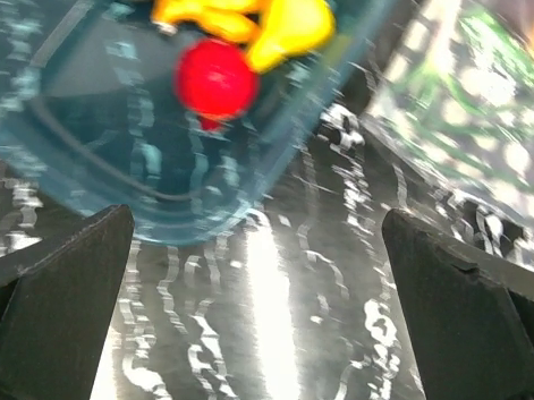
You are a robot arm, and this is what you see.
How wide do my fingers need to spread to hold the red ball at <218, 85>, in millimeters? Write numbers in words.
Answer: sixty-one millimetres
How far away does the yellow pear at <296, 19> sit from the point where this was shot, in millimeters? Write numbers in words.
Answer: three hundred seventy-five millimetres
From this vantage point, how far off is the red ball at <218, 85>, in millimeters? Write numbers in words.
Answer: three hundred forty-nine millimetres
